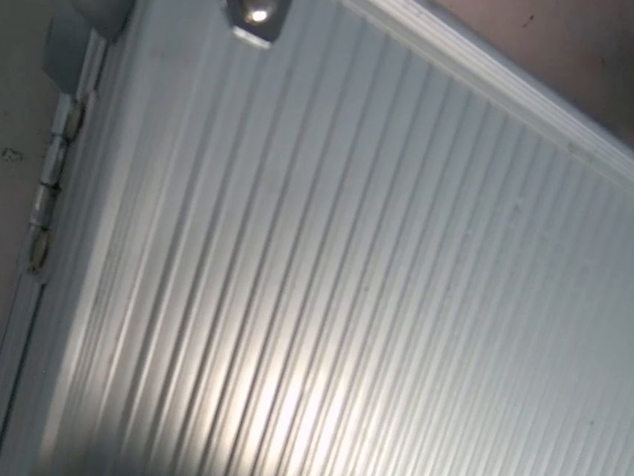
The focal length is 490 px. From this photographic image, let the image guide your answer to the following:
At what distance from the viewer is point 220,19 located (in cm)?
7.6

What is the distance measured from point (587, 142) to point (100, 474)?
0.115 meters

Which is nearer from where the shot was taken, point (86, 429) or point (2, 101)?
point (86, 429)

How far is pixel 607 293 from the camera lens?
0.136 metres

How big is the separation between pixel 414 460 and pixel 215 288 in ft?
0.175

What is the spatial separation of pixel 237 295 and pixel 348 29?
0.045 m

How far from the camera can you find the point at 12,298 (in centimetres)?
10.2

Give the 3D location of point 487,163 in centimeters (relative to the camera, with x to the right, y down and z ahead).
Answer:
(3.0, -1.3, 11.1)

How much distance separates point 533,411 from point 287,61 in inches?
3.45

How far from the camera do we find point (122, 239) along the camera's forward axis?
0.067 metres

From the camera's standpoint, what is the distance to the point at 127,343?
0.068m

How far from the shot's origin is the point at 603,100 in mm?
230

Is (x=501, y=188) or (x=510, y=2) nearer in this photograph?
(x=501, y=188)

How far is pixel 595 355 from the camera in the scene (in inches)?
5.30

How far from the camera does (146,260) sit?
69mm

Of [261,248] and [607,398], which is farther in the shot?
[607,398]

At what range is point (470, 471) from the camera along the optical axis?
11.2 centimetres

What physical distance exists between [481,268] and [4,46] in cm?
11.0

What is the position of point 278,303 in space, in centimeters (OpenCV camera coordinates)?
(-0.7, 1.0, 8.3)

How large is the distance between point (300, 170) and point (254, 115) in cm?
1.2

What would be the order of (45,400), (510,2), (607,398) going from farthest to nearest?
(510,2) > (607,398) > (45,400)

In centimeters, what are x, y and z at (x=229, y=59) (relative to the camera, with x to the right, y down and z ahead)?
(-1.4, -2.5, 7.7)

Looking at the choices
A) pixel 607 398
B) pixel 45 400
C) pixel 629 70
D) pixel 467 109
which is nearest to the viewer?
pixel 45 400
